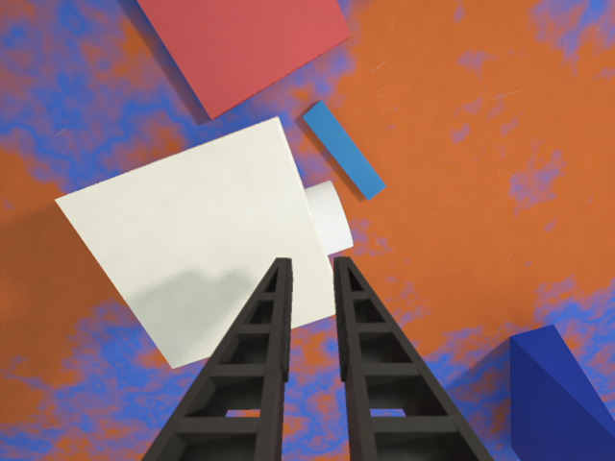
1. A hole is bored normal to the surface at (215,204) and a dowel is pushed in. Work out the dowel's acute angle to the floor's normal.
0 deg
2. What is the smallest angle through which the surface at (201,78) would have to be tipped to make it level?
0 deg
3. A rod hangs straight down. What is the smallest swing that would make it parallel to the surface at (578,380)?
0 deg
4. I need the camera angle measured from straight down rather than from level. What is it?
22 deg
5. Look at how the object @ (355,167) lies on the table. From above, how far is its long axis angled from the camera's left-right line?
50 deg
